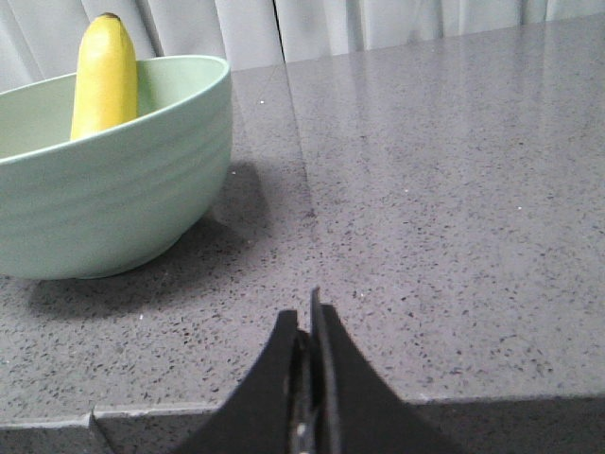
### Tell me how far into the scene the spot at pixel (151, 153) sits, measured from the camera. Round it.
It's about 22 centimetres away.

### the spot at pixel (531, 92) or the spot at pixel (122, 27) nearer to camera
The closer one is the spot at pixel (122, 27).

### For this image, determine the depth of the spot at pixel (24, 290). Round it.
The camera is 29 centimetres from the spot at pixel (24, 290).

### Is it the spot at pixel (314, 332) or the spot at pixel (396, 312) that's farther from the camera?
The spot at pixel (396, 312).

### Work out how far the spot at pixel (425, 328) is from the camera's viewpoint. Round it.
That's 21 centimetres.

